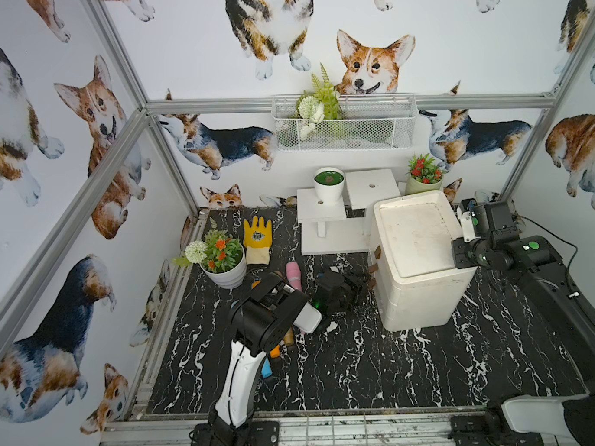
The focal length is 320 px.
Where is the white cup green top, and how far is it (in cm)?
(329, 182), 98.2 cm
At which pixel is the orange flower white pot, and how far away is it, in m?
(220, 258), 0.917 m
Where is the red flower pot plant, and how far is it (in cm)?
(425, 175), 94.7 cm
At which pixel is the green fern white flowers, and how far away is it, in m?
(318, 111), 0.821 m
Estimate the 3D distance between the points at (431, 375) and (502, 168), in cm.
76.0
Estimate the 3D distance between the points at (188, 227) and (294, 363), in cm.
70.0
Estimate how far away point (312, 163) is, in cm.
112.4
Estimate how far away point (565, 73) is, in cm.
88.8
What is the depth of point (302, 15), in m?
0.79
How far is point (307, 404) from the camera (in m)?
0.81
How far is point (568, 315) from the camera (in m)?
0.46
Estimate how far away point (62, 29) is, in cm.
67.4
